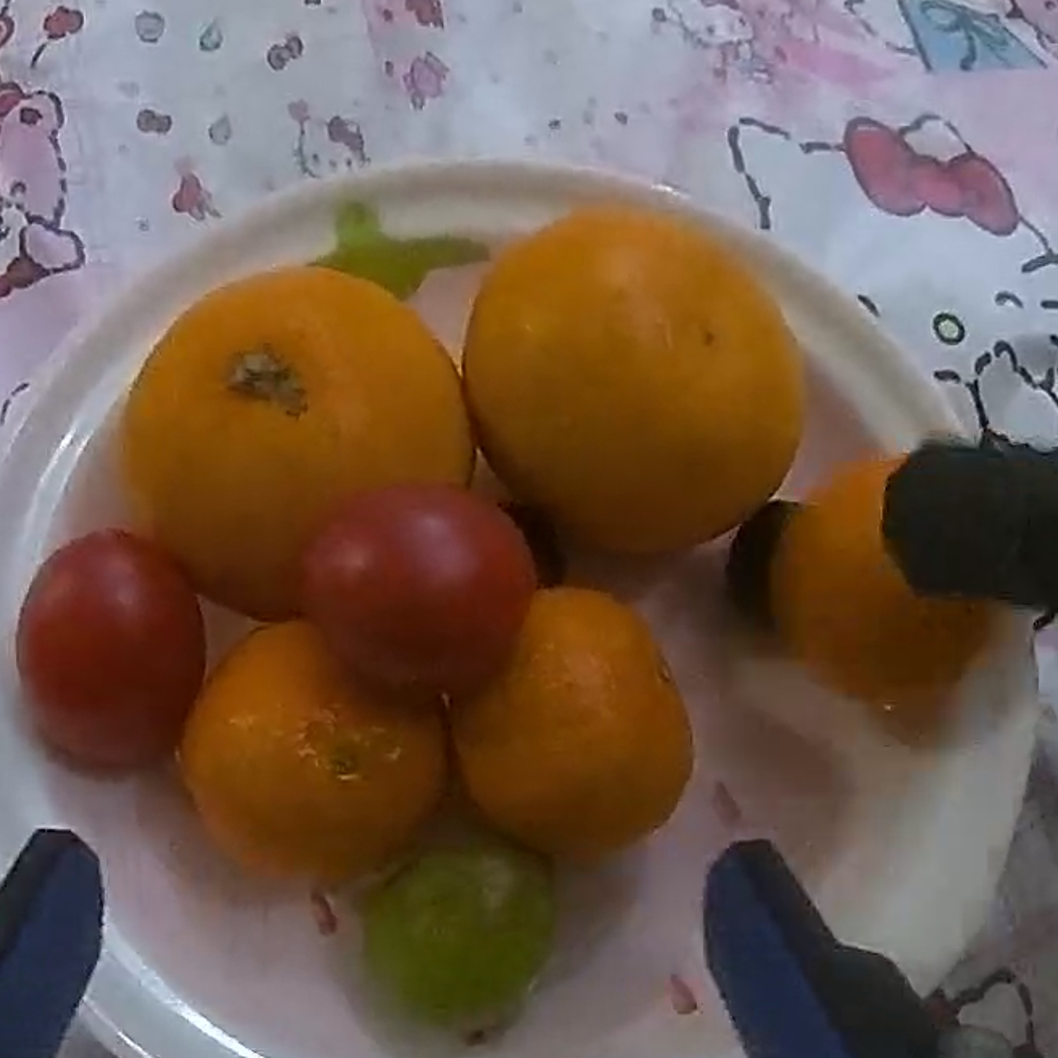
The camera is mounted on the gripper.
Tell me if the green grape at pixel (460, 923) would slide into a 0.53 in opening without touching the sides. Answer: No
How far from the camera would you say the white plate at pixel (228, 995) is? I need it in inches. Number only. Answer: 5.9
